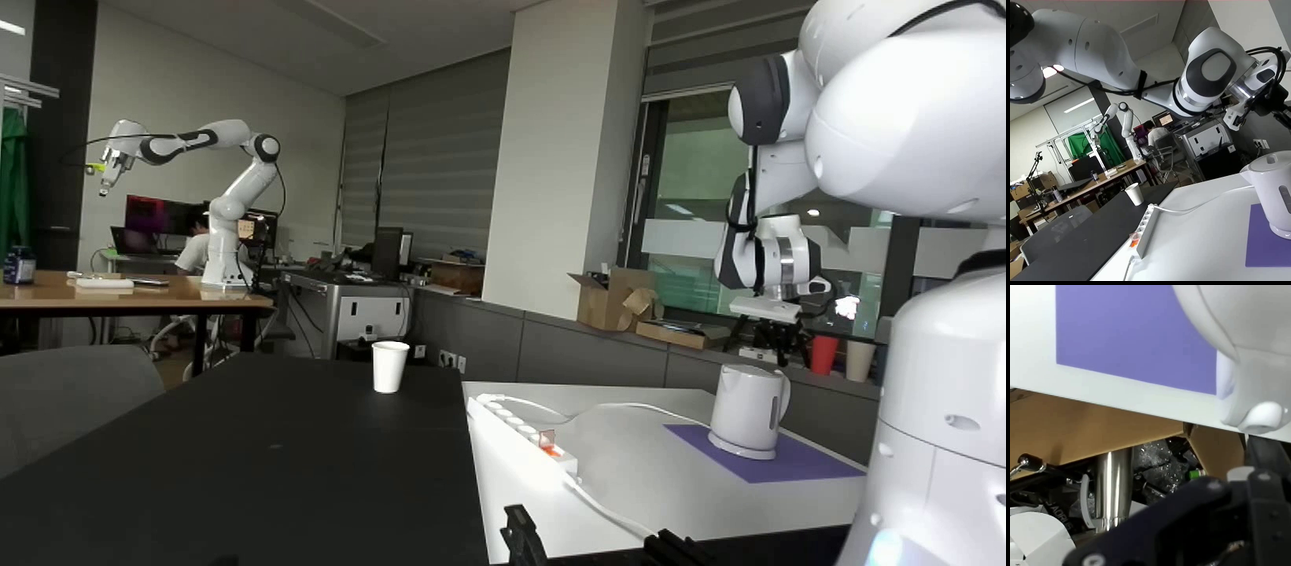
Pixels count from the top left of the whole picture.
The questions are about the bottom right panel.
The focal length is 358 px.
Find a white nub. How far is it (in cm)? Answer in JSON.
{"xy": [1263, 416], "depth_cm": 17.7}
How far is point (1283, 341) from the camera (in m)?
0.144
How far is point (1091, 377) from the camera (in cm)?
36.6
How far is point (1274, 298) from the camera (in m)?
0.132
